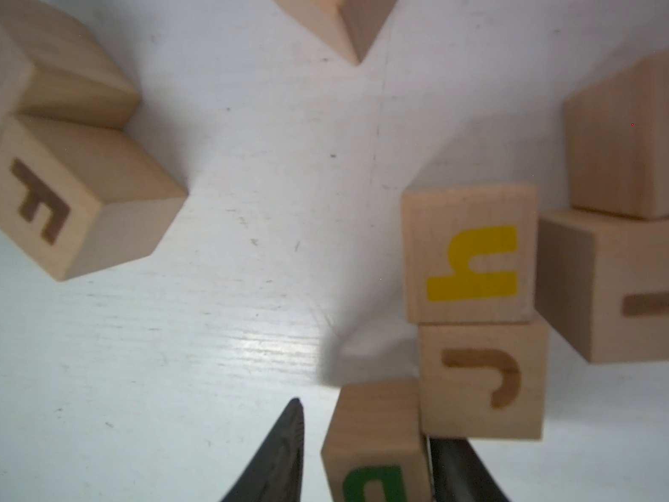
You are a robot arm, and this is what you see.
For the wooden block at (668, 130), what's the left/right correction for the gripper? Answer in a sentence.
The sideways correction needed to align the end effector with the wooden block at (668, 130) is 5.7 cm right.
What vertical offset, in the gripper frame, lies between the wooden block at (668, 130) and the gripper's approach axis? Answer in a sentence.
Measured in the wrist cam image, the wooden block at (668, 130)'s vertical distance from the end effector's aim line is 8.3 cm up.
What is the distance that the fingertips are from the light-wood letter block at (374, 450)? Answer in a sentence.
The light-wood letter block at (374, 450) is located 2.2 cm from the end effector's fingertips.
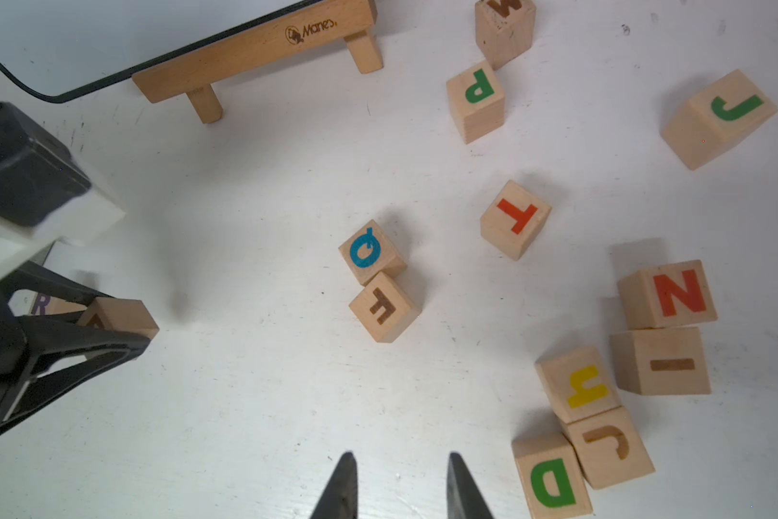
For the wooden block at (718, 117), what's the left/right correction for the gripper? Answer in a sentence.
The sideways correction needed to align the end effector with the wooden block at (718, 117) is 16.5 cm right.
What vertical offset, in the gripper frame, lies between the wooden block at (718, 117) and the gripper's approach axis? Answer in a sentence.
Measured in the wrist cam image, the wooden block at (718, 117)'s vertical distance from the end effector's aim line is 8.7 cm up.
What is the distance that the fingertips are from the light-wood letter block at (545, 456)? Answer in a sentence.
The light-wood letter block at (545, 456) is located 10.3 cm from the end effector's fingertips.
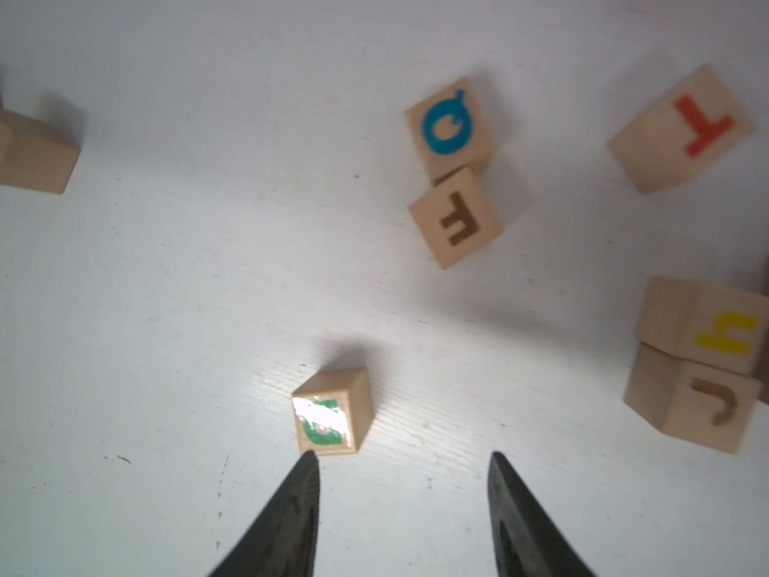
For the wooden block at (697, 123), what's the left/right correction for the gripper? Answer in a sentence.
The sideways correction needed to align the end effector with the wooden block at (697, 123) is 11.0 cm right.
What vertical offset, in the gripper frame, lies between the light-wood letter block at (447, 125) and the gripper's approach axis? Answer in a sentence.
Measured in the wrist cam image, the light-wood letter block at (447, 125)'s vertical distance from the end effector's aim line is 8.4 cm up.
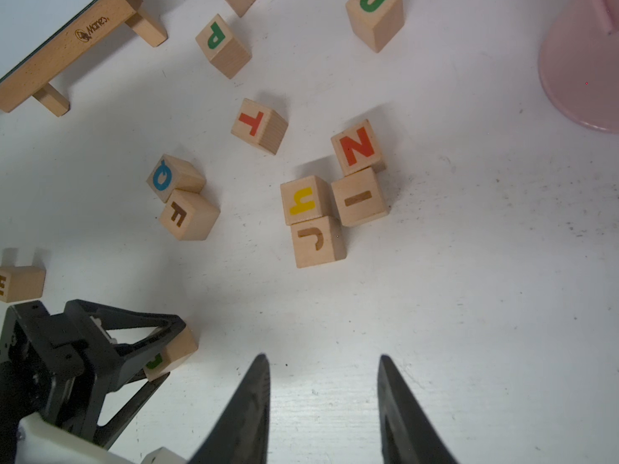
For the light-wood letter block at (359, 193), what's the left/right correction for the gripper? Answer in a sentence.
The sideways correction needed to align the end effector with the light-wood letter block at (359, 193) is 2.2 cm right.
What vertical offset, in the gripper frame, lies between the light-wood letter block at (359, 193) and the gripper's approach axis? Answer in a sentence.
Measured in the wrist cam image, the light-wood letter block at (359, 193)'s vertical distance from the end effector's aim line is 1.3 cm up.
